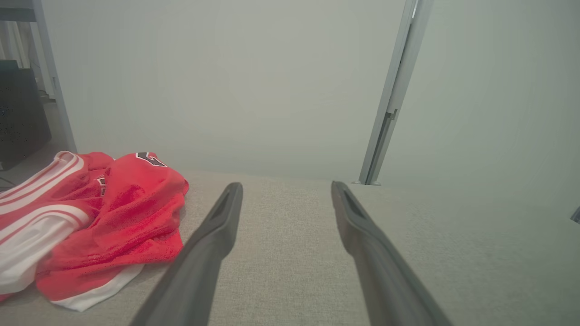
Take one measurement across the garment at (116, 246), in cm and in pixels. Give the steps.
Real size ≈ 18.3 cm
Edges: (73, 309), (172, 169)
Size in the image = √((172 - 73)² + (309 - 169)²) = 171 px
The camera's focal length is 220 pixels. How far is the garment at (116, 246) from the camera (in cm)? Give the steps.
Depth = focal length · real size / size in the image = 220 · 18.3 / 171 = 23.5 cm
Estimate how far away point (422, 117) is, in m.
0.714
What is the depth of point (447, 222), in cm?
37.6
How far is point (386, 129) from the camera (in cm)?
73.2
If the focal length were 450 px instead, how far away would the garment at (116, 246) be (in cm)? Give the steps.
Depth = focal length · real size / size in the image = 450 · 18.3 / 171 = 48.2 cm
